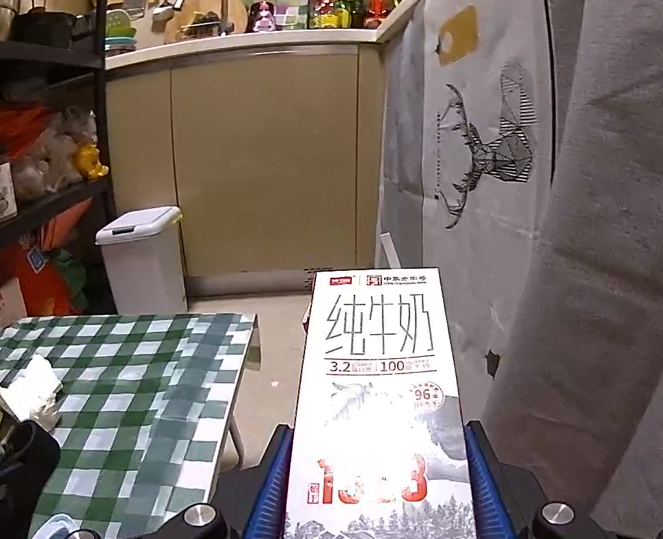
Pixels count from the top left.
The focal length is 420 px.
Relative to the camera, pixel (477, 121) sits at a depth of 43 centimetres.
The Euclidean distance from pixel (128, 251) to pixel (315, 58) measures 74 centimetres.
Of the pair pixel (376, 210) and pixel (315, 58), the one farther out is pixel (376, 210).
The straight-line distance between pixel (178, 263) and pixel (352, 177) is 58 centimetres.
